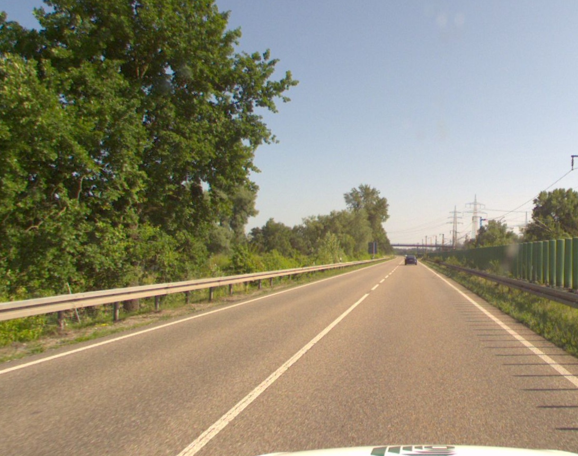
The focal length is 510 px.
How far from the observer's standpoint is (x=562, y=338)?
7.74 metres

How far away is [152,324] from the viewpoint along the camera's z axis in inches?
491

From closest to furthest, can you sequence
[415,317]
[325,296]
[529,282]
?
[415,317] < [529,282] < [325,296]

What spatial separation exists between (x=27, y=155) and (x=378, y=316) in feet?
33.6

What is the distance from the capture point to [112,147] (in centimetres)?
1786

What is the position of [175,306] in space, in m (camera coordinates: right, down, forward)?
(-3.19, 2.35, 16.51)

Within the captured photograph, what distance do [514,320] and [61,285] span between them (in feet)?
38.3

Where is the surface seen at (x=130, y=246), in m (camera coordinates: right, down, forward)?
(-4.75, 0.64, 17.88)

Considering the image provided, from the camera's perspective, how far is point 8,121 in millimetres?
14250

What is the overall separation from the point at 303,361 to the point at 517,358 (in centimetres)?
305

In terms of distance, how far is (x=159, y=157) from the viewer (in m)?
19.5

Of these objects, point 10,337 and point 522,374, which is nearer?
point 522,374

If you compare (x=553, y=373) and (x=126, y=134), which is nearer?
(x=553, y=373)

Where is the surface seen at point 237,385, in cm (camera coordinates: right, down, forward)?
(-53, 180, 611)

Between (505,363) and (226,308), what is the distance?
10.5m

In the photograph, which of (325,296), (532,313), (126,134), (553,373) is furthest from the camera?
(325,296)

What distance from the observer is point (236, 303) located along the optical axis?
17.0 metres

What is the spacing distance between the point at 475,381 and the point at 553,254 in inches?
336

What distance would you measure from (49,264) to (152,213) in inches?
229

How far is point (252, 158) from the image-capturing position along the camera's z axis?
22824 millimetres

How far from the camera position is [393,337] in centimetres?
927

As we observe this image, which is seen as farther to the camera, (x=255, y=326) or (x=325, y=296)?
(x=325, y=296)

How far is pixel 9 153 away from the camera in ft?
49.9
